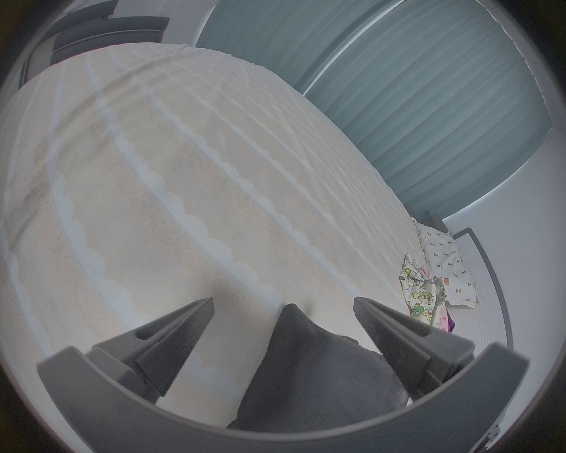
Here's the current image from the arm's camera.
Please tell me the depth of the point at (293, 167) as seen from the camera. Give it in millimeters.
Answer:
About 246 mm.
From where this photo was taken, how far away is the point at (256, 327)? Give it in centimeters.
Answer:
About 10.7 cm.
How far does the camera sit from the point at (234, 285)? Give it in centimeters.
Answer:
About 11.3 cm.
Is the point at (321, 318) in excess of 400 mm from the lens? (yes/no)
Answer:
No.
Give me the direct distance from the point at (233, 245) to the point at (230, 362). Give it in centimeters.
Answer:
About 9.1 cm.
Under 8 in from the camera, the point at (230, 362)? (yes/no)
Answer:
Yes.
